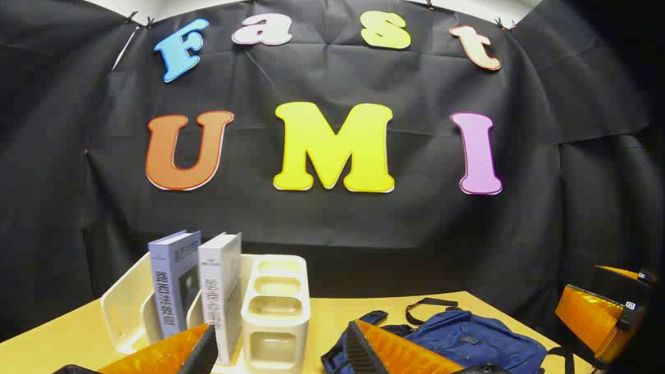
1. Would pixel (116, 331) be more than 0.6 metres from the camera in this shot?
no
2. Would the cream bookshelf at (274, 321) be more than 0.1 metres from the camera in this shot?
yes
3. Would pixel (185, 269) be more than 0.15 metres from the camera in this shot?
yes
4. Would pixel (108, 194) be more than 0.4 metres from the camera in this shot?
yes
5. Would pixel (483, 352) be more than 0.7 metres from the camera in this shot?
no
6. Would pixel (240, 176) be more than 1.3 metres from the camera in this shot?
no
